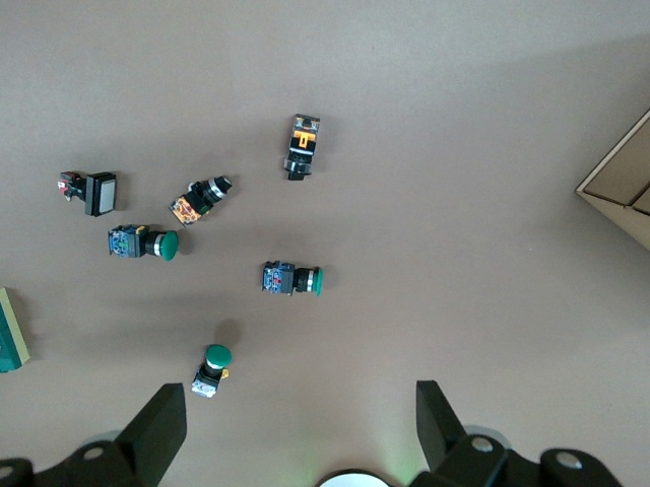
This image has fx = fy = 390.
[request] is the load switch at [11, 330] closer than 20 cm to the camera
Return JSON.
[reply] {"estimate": false}
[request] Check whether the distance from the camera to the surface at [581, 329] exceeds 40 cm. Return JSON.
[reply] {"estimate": true}
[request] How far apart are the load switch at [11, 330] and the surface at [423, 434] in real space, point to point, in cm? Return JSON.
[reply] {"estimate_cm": 63.7}
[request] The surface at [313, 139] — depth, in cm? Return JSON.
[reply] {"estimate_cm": 45.1}
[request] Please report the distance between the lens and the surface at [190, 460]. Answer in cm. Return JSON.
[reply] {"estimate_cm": 67.0}
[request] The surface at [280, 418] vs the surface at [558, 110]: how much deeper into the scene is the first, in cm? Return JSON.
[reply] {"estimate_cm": 16.5}
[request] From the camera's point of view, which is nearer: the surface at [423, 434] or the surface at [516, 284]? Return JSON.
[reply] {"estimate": "surface at [423, 434]"}
